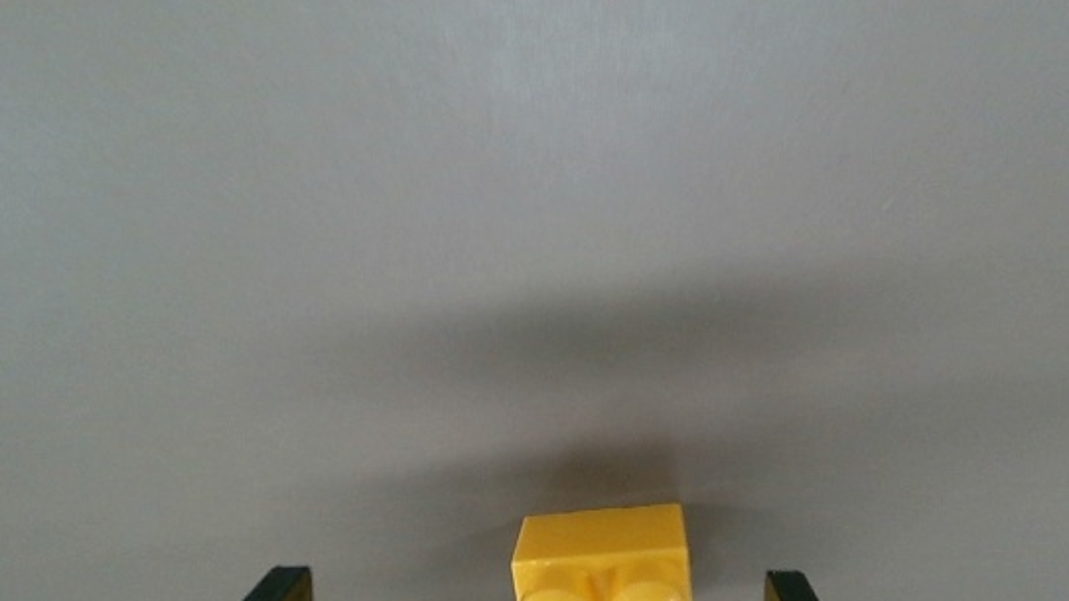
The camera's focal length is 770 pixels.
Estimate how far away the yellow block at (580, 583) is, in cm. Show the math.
Physical size ≈ 6.2 cm
Opposite edges: (515, 589), (688, 575)
Apparent size = √((688 − 515)² + (589 − 575)²) = 174 px
Depth = focal length × physical size / apparent size = 770 × 6.2 / 174 = 27.4 cm
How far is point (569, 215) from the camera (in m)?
0.28
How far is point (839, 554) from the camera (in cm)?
30.2
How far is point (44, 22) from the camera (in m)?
0.27
